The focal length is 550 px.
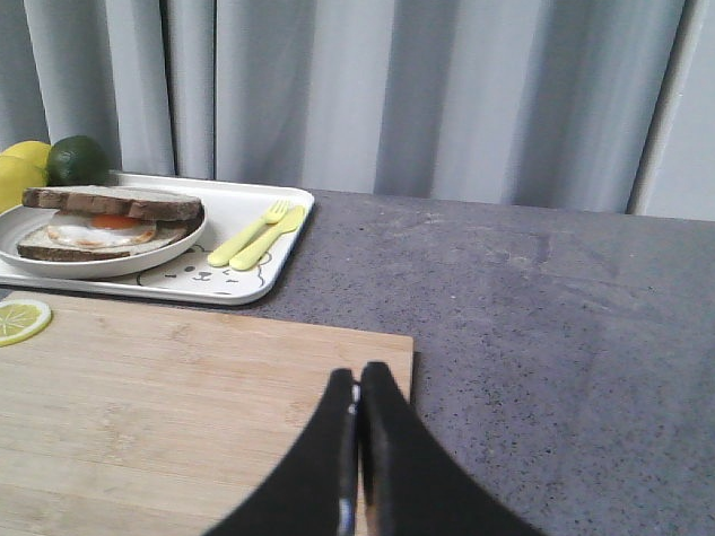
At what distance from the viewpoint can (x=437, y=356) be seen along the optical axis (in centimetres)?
42.8

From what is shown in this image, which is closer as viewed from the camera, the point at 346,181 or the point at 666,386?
the point at 666,386

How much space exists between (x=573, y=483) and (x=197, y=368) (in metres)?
0.244

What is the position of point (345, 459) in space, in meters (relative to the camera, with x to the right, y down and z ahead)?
(-0.002, 0.027, 0.079)

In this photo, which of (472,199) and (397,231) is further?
(472,199)

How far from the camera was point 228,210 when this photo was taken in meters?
0.652

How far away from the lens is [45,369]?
0.369 meters

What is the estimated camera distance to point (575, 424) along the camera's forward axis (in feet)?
1.211

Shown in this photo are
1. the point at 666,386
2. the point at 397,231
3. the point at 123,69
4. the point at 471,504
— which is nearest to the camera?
the point at 471,504

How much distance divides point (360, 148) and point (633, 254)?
35.0 centimetres

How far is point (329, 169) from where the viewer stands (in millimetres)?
771

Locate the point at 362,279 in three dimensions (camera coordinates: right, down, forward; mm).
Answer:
(4, 11, 528)

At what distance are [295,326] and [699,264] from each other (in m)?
0.438

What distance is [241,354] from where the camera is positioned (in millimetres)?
391

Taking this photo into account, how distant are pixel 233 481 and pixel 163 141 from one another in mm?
563

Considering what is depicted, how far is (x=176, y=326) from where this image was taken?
0.418m

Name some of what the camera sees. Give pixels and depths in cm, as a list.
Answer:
- bread (111, 201): 50.9 cm

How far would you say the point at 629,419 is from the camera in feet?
1.235
